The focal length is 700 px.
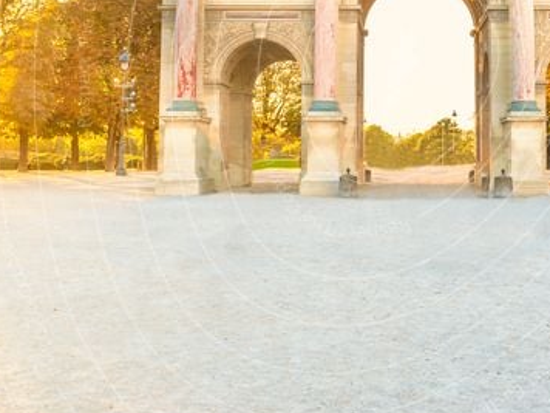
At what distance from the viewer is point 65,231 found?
559 inches

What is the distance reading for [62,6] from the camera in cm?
4439

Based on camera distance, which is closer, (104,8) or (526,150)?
(526,150)

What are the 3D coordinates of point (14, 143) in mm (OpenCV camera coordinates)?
(-20220, -5279, 60021)

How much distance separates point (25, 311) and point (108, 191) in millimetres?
19369

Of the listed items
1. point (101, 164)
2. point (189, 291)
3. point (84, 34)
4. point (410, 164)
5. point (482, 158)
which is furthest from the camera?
point (410, 164)

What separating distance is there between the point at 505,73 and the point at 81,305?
20.1 m

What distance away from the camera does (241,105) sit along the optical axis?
28.6m

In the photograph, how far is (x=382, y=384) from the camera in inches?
194

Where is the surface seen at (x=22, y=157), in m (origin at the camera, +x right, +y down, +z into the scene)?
(-15.22, -3.25, 46.62)

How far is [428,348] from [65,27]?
138 ft

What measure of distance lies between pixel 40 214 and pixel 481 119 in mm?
17315

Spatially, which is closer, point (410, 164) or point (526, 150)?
point (526, 150)

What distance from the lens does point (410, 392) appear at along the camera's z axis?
4.74m

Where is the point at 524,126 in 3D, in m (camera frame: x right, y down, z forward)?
(8.31, -2.63, 22.52)

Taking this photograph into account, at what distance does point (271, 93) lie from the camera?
5251 cm

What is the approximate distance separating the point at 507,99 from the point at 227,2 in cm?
1082

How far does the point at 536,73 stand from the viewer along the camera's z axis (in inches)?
924

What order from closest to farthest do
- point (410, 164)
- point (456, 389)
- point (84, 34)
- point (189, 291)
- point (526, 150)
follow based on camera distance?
point (456, 389)
point (189, 291)
point (526, 150)
point (84, 34)
point (410, 164)

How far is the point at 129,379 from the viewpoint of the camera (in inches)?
210

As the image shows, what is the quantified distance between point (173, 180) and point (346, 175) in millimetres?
5693

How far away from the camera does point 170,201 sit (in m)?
20.8
